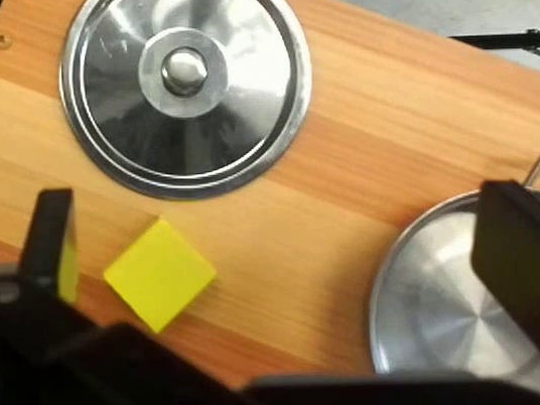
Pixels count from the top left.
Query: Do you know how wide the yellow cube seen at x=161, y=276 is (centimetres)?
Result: Looks like 3.4 cm.
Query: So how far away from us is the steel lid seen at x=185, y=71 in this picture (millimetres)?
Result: The steel lid seen at x=185, y=71 sits about 310 mm away.
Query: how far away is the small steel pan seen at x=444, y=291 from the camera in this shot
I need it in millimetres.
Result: Looks like 311 mm.
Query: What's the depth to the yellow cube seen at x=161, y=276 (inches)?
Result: 11.4 in from the camera.
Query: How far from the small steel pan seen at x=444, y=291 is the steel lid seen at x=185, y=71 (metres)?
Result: The distance is about 0.143 m.
